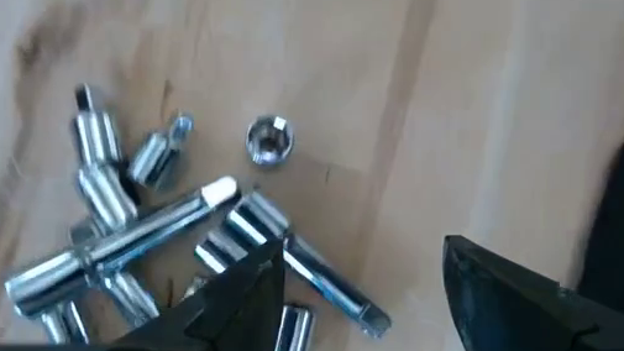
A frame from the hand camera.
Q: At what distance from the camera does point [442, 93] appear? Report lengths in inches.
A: Point [442, 93] sits about 6 in away.
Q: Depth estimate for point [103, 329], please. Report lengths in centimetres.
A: Looks like 13 cm.
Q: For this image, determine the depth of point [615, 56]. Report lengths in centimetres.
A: Somewhere near 18 cm.
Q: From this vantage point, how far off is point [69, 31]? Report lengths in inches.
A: 6 in from the camera.
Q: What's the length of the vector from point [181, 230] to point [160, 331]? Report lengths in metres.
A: roughly 0.07 m
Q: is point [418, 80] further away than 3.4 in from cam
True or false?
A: True
